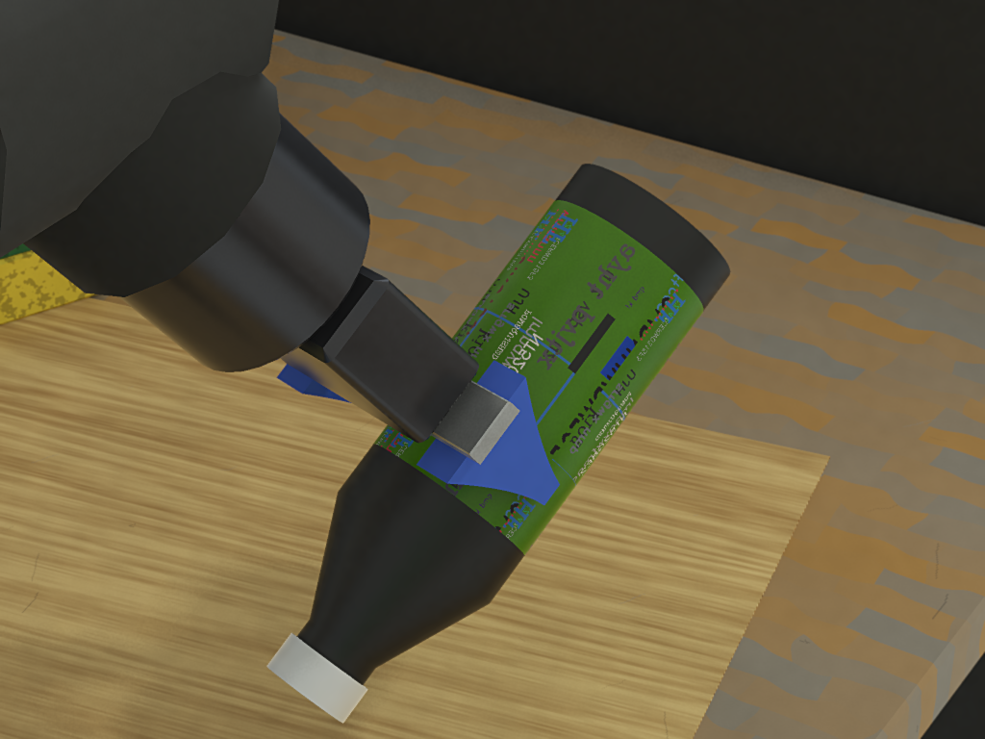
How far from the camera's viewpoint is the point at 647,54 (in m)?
1.20

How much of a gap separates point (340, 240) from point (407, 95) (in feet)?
1.94

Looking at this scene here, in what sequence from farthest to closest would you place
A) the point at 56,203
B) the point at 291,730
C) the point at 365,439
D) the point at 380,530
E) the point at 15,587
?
the point at 365,439 → the point at 15,587 → the point at 291,730 → the point at 380,530 → the point at 56,203

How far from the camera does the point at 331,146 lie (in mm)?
1191

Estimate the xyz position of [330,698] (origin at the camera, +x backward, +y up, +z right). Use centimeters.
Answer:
(-73.6, -10.1, -5.0)

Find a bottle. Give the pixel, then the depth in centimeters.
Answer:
[584,378], 73.7 centimeters

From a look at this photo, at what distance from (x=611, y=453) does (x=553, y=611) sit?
107 mm

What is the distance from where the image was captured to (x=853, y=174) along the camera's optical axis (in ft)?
3.82

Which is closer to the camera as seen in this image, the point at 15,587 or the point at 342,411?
the point at 15,587

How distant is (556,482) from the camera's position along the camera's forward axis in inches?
28.76

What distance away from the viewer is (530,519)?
74.1 centimetres

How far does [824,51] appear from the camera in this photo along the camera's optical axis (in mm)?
1141

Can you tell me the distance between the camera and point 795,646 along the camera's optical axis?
85.4cm

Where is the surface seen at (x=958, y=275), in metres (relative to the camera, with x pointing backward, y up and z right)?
(-1.084, 0.043, 0.212)

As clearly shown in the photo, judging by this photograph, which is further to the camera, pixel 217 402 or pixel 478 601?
pixel 217 402

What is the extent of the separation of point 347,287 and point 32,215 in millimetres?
114

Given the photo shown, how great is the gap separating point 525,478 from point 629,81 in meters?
0.53

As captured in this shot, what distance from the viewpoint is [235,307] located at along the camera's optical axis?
2.134ft
